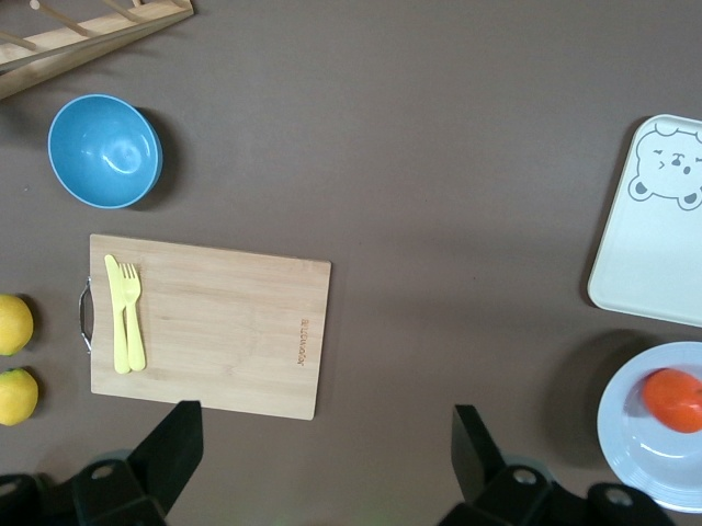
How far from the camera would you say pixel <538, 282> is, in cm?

Maybe 59.6 cm.

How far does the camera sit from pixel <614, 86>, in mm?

It's about 544 mm away.

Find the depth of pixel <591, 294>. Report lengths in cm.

The depth is 59.1 cm.

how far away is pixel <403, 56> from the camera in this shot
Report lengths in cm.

Around 53.8 cm.

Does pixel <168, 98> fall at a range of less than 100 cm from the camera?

yep

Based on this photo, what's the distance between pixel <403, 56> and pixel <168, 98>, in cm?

Roughly 30.8 cm.

